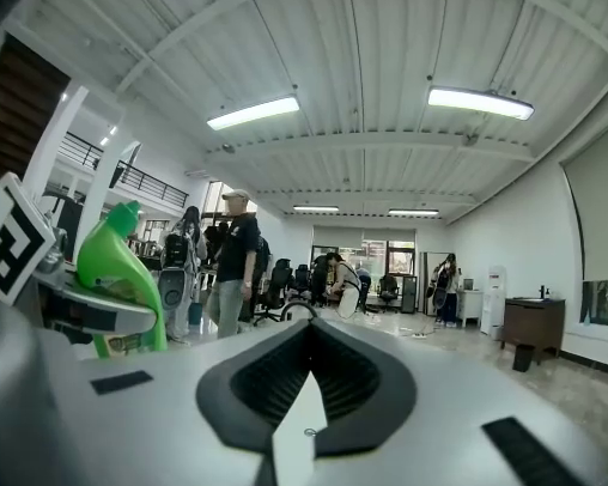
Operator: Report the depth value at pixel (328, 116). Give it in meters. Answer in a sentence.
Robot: The camera is separated from pixel (328, 116) by 2.030 meters.
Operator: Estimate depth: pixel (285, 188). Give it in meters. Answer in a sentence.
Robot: Looking through the camera, pixel (285, 188) is about 4.405 meters away.
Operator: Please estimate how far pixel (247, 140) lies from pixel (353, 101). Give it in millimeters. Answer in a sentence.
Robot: From pixel (247, 140) to pixel (353, 101) it is 1811 millimeters.
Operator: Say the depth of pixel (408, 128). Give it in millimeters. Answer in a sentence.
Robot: Measured from the camera, pixel (408, 128) is 1950 millimeters away.
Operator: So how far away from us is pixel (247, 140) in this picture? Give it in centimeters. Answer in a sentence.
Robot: Pixel (247, 140) appears at a camera distance of 268.5 centimeters.
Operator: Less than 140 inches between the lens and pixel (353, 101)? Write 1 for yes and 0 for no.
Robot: 1
